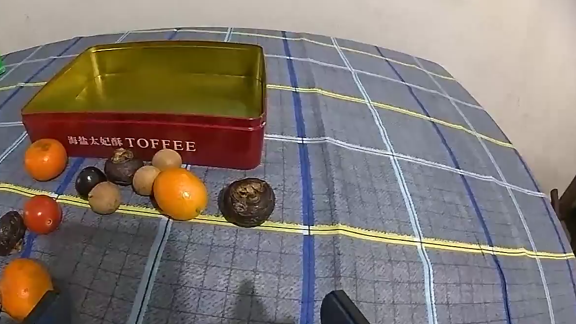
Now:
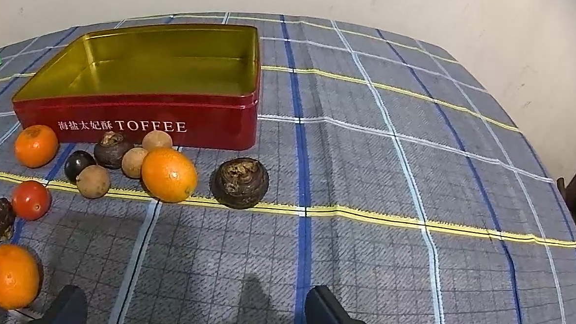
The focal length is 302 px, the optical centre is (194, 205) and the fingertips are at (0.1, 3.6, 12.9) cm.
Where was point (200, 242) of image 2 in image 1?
[210, 258]
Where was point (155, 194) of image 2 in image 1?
[166, 212]
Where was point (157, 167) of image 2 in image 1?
[169, 187]
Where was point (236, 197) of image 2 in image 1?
[244, 217]
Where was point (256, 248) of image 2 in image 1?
[263, 265]
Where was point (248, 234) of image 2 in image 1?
[255, 252]
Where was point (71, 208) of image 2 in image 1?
[83, 223]
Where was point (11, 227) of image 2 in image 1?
[22, 240]
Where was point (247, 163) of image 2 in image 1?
[255, 184]
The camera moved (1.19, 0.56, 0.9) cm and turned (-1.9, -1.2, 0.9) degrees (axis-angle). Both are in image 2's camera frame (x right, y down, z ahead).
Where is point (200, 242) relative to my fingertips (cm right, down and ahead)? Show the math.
Same point in image 1: (210, 258)
Lens distortion: small
With the camera's turn undone = (210, 258) rotated by (1.9, 1.2, -0.9) degrees = (217, 247)
Parallax in x = 217 - 200 = 17 px
Pixels from centre = 217 - 194 = 23 px
Depth = (focal length * move right - pixels from centre * move ahead) / parallax = (302 * 1.19 - 23 * 0.9) / 17 = (359.38 - 20.7) / 17 = 338.68 / 17 = 19.9 cm
Right of the camera = (x - centre x) * depth / focal length = (200 - 194) * 19.9 / 302 = 0.4 cm
Down from the camera = (y - centre y) * depth / focal length = (242 - 205) * 19.9 / 302 = 2.4 cm
From the fingertips = (right, down, depth) - fingertips = (0.4, 2.4, 19.9) - (0.1, 3.6, 12.9) = (0.3, -1.2, 7.0) cm
Between the fingers? no
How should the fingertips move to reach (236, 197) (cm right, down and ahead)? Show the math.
Same point in image 1: (244, 217)
Lens distortion: small
With the camera's turn undone = (244, 217) rotated by (1.9, 1.2, -0.9) degrees = (251, 206)
Parallax in x = 251 - 236 = 15 px
Pixels from centre = 251 - 194 = 57 px
Depth = (focal length * move right - pixels from centre * move ahead) / parallax = (302 * 1.19 - 57 * 0.9) / 15 = (359.38 - 51.3) / 15 = 308.08 / 15 = 20.5 cm
Right of the camera = (x - centre x) * depth / focal length = (236 - 194) * 20.5 / 302 = 2.9 cm
Down from the camera = (y - centre y) * depth / focal length = (197 - 205) * 20.5 / 302 = -0.5 cm
From the fingertips = (right, down, depth) - fingertips = (2.9, -0.5, 20.5) - (0.1, 3.6, 12.9) = (2.8, -4.1, 7.6) cm
Between the fingers? no
